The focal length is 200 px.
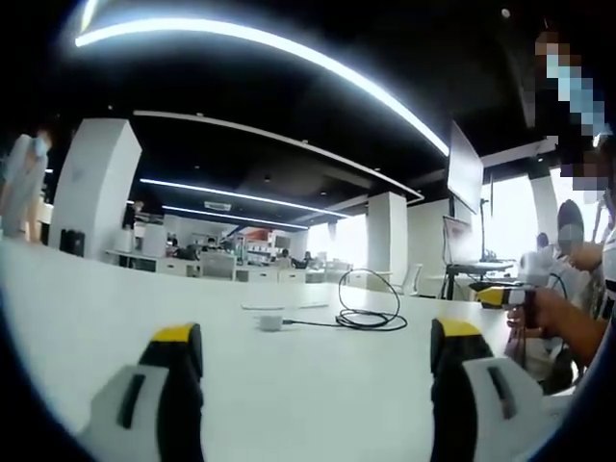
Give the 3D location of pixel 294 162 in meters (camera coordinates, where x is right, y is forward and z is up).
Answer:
(-0.405, 4.155, 1.507)

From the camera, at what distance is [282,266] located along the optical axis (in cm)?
377.1

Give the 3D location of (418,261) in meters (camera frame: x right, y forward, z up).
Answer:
(3.393, 5.857, -0.930)

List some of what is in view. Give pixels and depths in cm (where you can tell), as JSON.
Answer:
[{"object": "stand", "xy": [465, 168], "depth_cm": 80.5}, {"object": "small white charger adapter", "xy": [271, 320], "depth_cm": 40.0}, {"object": "black Type-C cable", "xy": [371, 315]}, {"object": "white desk", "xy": [143, 298]}]

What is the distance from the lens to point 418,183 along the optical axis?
4.847 m

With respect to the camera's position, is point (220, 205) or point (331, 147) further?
point (220, 205)

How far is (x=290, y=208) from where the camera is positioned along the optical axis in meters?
6.490

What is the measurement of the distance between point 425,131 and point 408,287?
2.513 m

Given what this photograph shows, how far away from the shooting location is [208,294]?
0.677 meters

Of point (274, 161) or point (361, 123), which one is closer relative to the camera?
point (361, 123)

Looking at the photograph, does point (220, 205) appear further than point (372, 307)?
Yes

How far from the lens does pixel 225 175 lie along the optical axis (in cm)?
462.7

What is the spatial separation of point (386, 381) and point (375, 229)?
18.097 ft

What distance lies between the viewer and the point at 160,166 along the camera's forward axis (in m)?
3.778

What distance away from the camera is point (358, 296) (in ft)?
2.975

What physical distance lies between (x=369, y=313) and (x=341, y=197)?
5.832m

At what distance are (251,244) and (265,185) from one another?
2.232 m

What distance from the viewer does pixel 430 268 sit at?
17.750 feet
